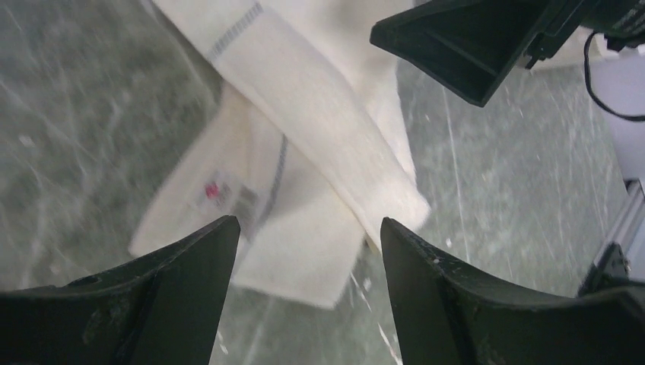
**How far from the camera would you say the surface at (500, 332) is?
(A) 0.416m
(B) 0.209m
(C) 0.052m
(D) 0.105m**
C

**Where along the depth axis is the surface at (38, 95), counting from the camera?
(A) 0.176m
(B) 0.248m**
A

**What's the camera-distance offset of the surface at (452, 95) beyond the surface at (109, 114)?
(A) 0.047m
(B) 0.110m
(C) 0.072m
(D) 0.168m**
D

